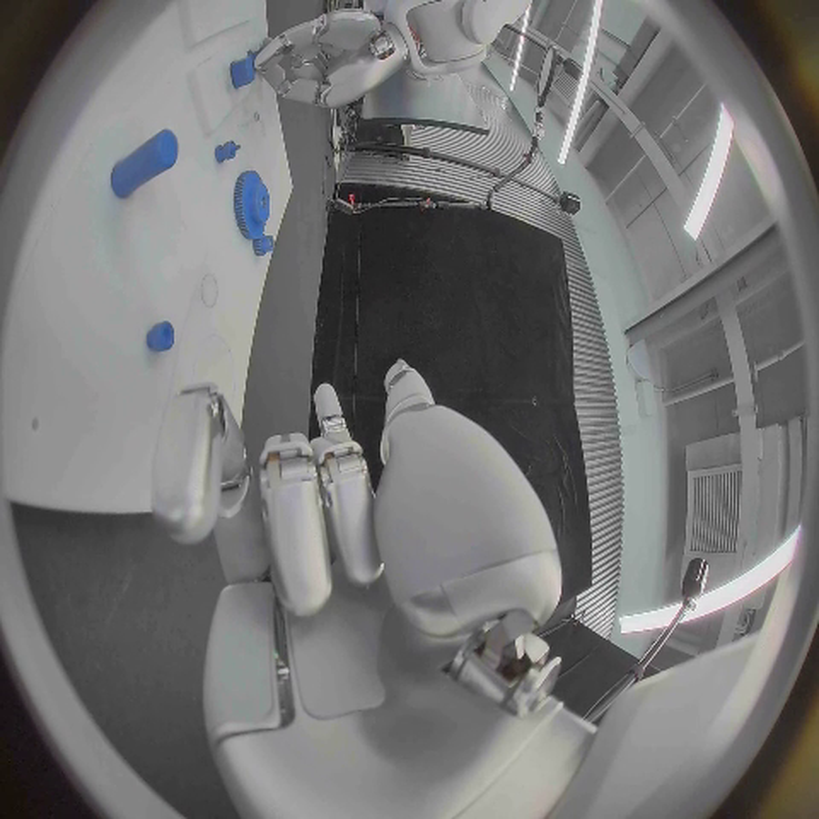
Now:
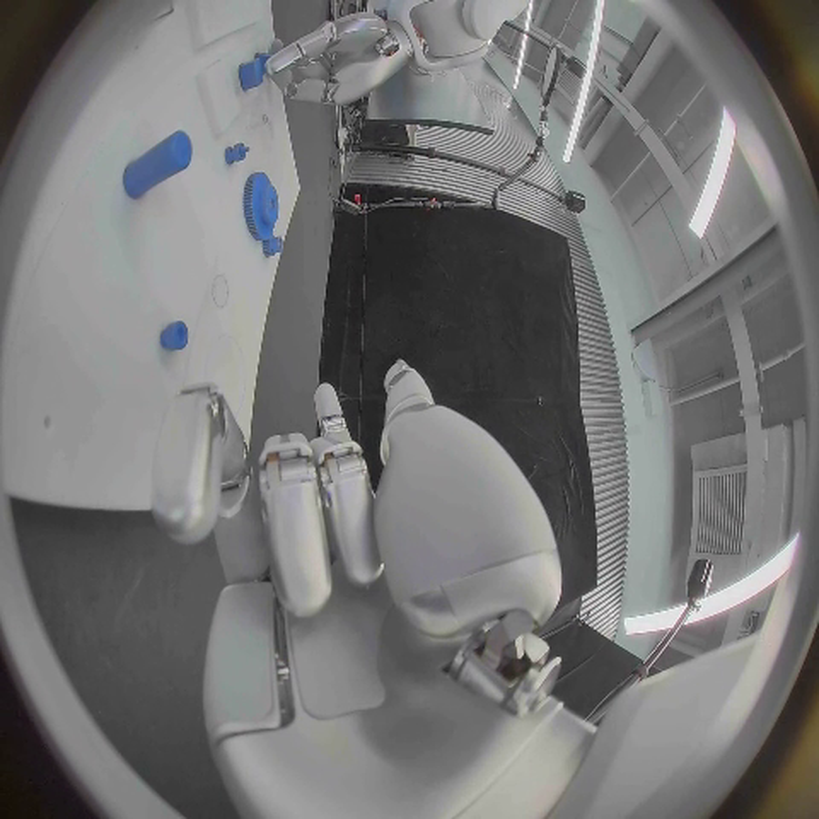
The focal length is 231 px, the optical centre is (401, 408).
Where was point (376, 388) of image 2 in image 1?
[373, 387]
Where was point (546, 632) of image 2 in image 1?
[542, 631]
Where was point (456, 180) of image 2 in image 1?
[450, 180]
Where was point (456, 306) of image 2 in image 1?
[450, 306]
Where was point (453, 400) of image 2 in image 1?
[450, 400]
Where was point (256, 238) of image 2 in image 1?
[247, 236]
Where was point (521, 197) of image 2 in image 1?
[516, 198]
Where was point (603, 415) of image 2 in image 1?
[597, 415]
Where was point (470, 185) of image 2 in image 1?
[463, 185]
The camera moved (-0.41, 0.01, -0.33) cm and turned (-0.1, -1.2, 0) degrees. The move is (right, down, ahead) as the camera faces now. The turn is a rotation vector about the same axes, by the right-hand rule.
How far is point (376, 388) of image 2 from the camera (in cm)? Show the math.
Same point in image 1: (373, 387)
Lens distortion: small
With the camera's turn undone = (373, 387) rotated by (0.1, 1.2, 0) degrees = (378, 387)
Parallax in x = 378 - 376 = 2 px, too small to triangulate
Depth by eye ≈ 99.5 cm
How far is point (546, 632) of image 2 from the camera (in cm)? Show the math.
Same point in image 1: (542, 631)
Lens distortion: too large to triangulate
Depth by eye ≈ 92.3 cm
